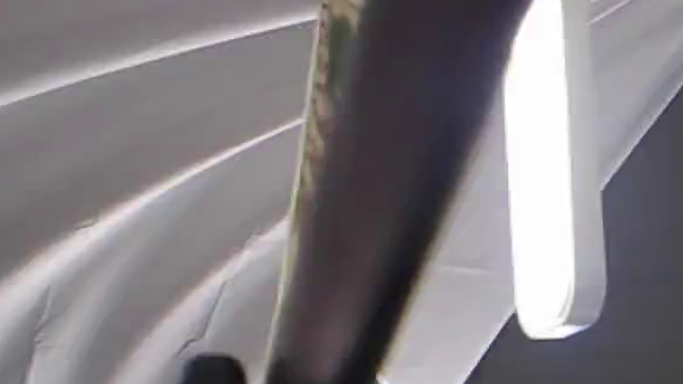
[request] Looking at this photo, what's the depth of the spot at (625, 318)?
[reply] 3.736 m
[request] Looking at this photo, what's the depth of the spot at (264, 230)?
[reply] 1.728 m
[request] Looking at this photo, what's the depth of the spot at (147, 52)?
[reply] 1.489 m
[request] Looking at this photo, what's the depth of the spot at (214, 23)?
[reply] 1.475 m
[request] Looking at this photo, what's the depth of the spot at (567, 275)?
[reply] 0.282 m
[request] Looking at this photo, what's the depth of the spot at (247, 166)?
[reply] 1.644 m
